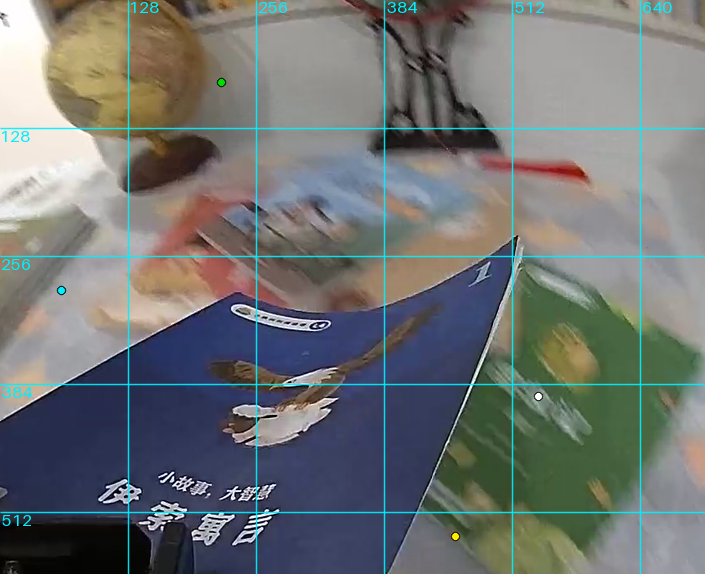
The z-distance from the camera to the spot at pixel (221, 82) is 26.0 inches.
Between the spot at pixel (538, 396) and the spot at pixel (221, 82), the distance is 22.7 inches.
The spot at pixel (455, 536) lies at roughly 9.2 inches from the camera.
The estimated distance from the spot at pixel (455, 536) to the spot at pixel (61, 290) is 16.6 inches.
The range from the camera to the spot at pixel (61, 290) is 17.8 inches.
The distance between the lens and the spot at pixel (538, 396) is 11.6 inches.
